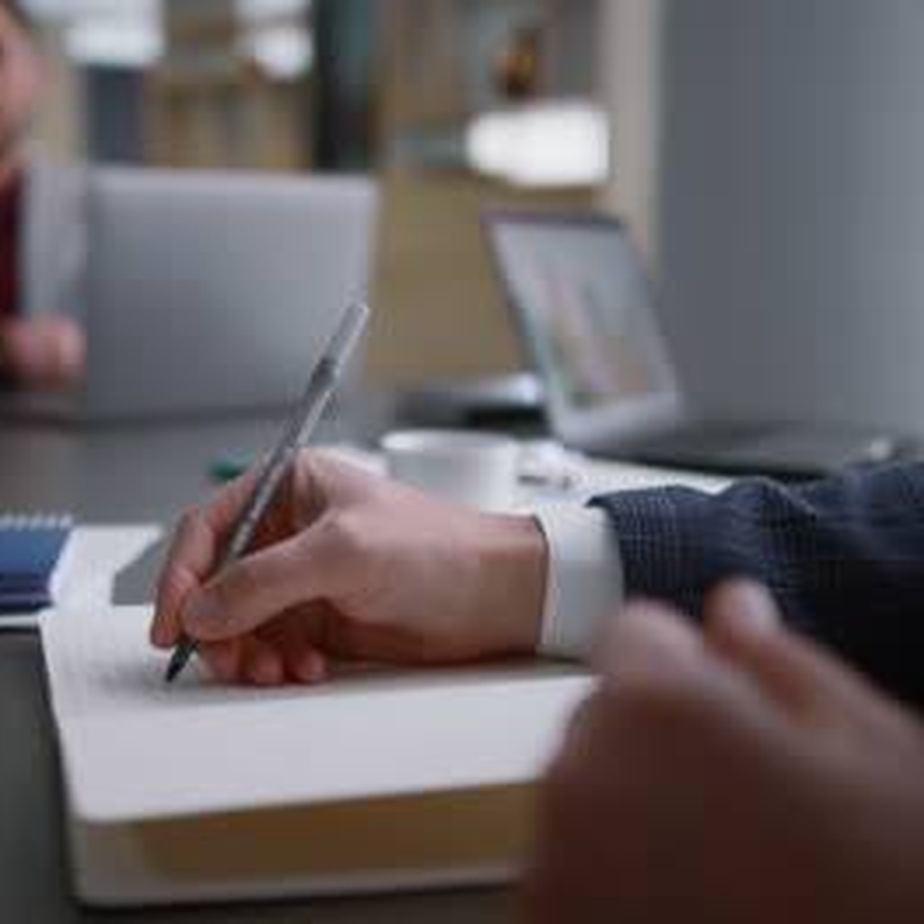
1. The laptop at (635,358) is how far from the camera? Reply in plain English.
Estimated at 47.0 inches.
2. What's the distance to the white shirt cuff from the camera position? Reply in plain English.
25.2 inches.
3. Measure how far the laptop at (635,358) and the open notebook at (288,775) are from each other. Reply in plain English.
About 29.5 inches apart.
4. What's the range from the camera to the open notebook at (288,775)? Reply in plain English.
Approximately 19.5 inches.
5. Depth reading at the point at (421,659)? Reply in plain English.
Depth: 24.9 inches.
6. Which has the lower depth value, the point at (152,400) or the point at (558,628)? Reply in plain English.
The point at (558,628).
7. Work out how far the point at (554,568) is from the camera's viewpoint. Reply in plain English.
25.1 inches or so.
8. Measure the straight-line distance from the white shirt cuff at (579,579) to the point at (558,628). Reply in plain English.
Somewhere around 0.8 inches.
